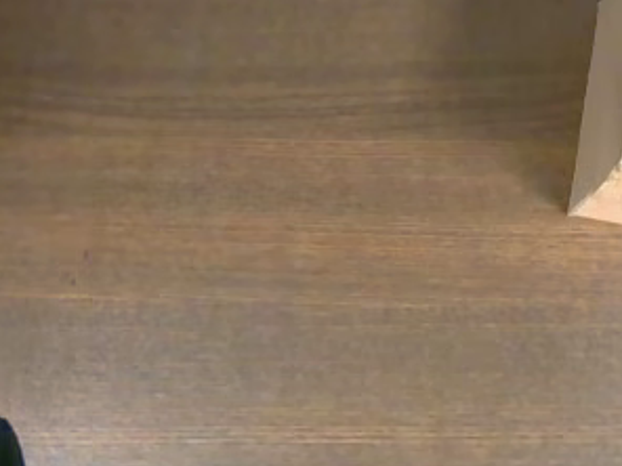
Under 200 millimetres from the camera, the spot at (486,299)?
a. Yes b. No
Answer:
b.
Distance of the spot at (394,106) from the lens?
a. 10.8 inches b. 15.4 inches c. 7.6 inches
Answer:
b.
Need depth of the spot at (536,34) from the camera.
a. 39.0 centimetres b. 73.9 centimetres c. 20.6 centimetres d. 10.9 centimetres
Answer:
a.
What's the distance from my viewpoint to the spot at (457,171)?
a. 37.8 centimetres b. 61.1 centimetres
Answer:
a.
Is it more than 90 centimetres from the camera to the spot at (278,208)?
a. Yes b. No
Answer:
b.
